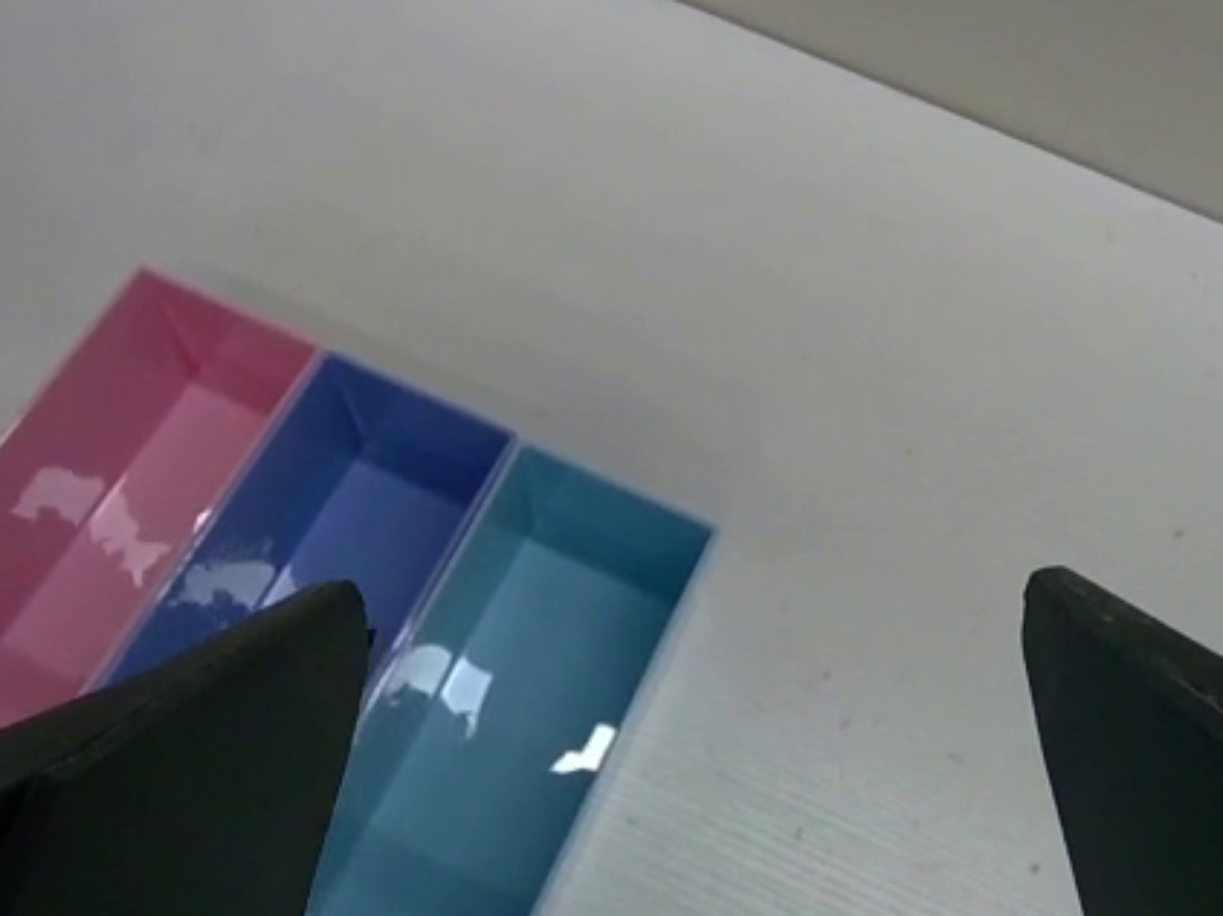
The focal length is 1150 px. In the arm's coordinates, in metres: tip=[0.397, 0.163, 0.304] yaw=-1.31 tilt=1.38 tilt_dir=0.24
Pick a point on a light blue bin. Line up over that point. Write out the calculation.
Light blue bin: pixel (511, 720)
Going straight down, the gripper lands at: (622, 895)
Offset right in the picture ≈ -0.043 m
Offset up in the picture ≈ 0.058 m
Picture right, in the arm's axes = (cos(yaw), sin(yaw)) = (cos(-1.31), sin(-1.31)) = (0.258, -0.966)
Picture up, in the arm's axes = (-sin(yaw), cos(yaw)) = (0.966, 0.258)
Move = offset right · picture right + offset up · picture up = -0.043 · (0.258, -0.966) + 0.058 · (0.966, 0.258) = (0.045, 0.057) m
Target = tip + move = (0.397, 0.163) + (0.045, 0.057) = (0.442, 0.220) m
Distance to move = √(0.045² + 0.057²) = 0.073 m
Lined up before moving (within 0.02 m)? 0.073 ≥ 0.02, so no
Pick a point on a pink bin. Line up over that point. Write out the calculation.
Pink bin: pixel (76, 514)
Going straight down, the gripper lands at: (622, 895)
Offset right in the picture ≈ -0.204 m
Offset up in the picture ≈ 0.125 m
Picture right, in the arm's axes = (cos(yaw), sin(yaw)) = (cos(-1.31), sin(-1.31)) = (0.258, -0.966)
Picture up, in the arm's axes = (-sin(yaw), cos(yaw)) = (0.966, 0.258)
Move = offset right · picture right + offset up · picture up = -0.204 · (0.258, -0.966) + 0.125 · (0.966, 0.258) = (0.068, 0.229) m
Target = tip + move = (0.397, 0.163) + (0.068, 0.229) = (0.465, 0.392) m
Distance to move = √(0.068² + 0.229²) = 0.239 m
Lined up before moving (within 0.02 m)? 0.239 ≥ 0.02, so no
